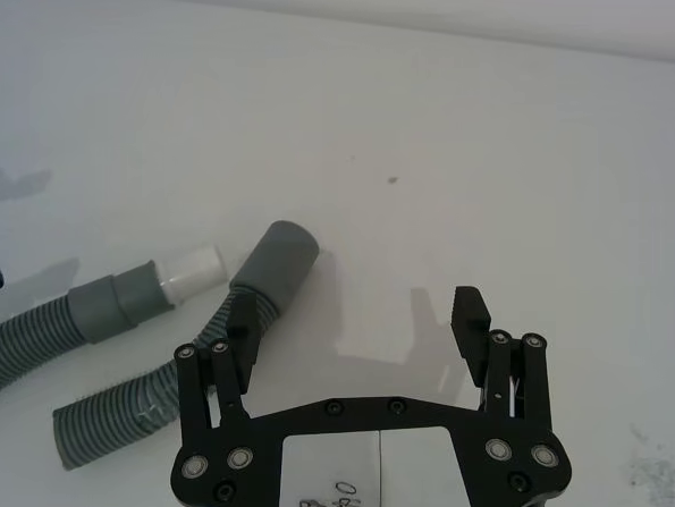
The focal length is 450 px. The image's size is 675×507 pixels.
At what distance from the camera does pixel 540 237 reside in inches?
9.35

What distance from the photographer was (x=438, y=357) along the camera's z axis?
19.9cm

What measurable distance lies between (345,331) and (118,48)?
0.260m

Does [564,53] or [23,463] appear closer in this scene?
[23,463]

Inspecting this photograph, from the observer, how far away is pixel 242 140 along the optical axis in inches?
10.33

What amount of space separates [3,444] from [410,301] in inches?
7.18

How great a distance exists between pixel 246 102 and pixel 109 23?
144 millimetres

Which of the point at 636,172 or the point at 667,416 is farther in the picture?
the point at 636,172

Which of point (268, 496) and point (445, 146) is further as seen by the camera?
point (445, 146)

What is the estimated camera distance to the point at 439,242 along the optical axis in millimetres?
233

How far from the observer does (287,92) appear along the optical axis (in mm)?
284

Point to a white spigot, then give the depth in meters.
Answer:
(190, 269), 0.189 meters

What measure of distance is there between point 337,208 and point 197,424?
14.4 cm

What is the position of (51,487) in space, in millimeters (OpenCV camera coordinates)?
(-110, 90, 171)

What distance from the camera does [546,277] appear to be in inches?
8.88

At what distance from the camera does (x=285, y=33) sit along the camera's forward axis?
320mm

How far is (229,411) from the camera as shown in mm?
127

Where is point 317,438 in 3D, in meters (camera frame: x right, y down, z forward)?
(-0.005, 0.045, 0.107)
